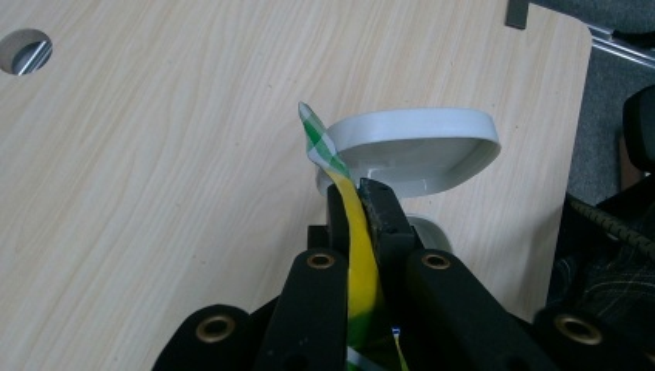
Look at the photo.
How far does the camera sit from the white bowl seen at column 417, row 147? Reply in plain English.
The z-distance from the camera to the white bowl seen at column 417, row 147 is 13.9 centimeters.
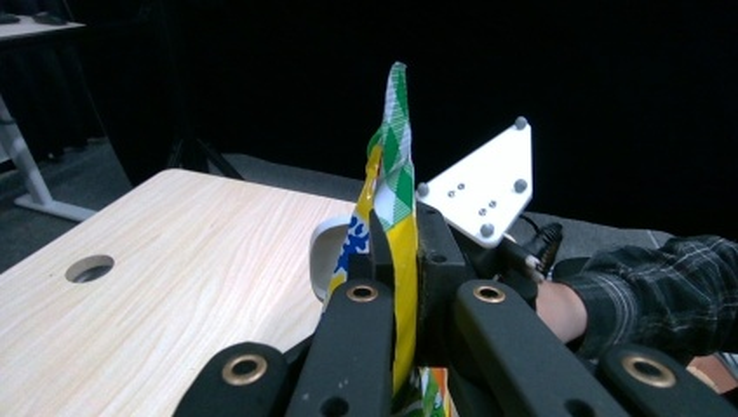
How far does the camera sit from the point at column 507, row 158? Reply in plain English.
The z-distance from the camera to the point at column 507, row 158 is 20.5 centimeters.
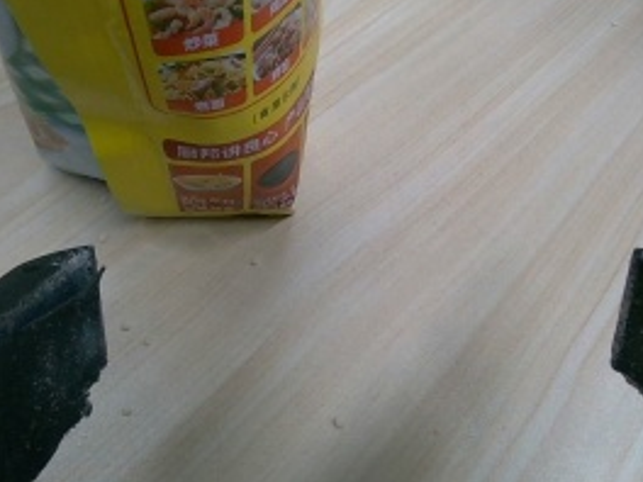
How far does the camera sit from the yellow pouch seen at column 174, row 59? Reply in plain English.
The z-distance from the camera to the yellow pouch seen at column 174, row 59 is 8.5 centimeters.
